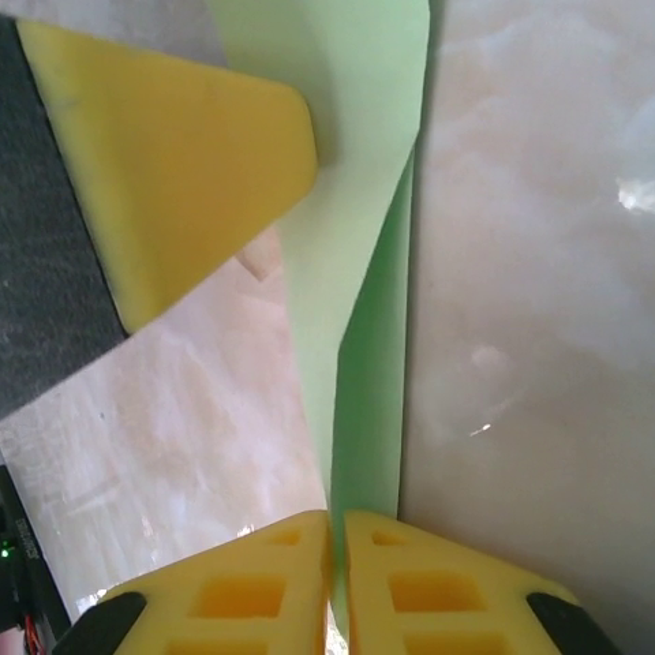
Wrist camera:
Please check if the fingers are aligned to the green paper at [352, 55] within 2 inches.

No

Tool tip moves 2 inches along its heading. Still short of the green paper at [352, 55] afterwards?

No

